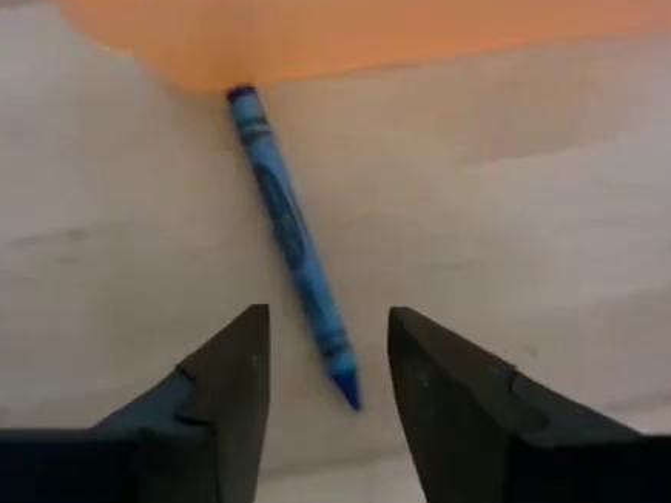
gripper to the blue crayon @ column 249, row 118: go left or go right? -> left
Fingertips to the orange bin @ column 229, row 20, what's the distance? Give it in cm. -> 8.9
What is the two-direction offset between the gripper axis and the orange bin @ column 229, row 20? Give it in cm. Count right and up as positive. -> [-2.6, 6.5]
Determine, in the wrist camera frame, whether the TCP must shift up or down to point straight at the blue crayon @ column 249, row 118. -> up
